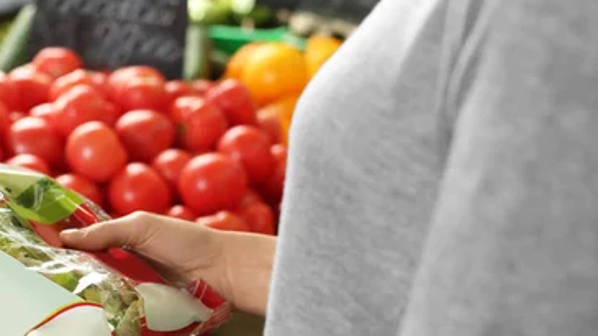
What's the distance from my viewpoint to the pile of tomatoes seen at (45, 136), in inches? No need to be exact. 68 inches
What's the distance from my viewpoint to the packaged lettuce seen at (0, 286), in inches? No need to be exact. 46 inches
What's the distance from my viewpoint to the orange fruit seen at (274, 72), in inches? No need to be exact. 79 inches
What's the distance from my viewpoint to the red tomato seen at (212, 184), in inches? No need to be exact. 65 inches
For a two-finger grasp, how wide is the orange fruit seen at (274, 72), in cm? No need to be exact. 8 centimetres
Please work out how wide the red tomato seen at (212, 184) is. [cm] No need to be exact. 7 centimetres
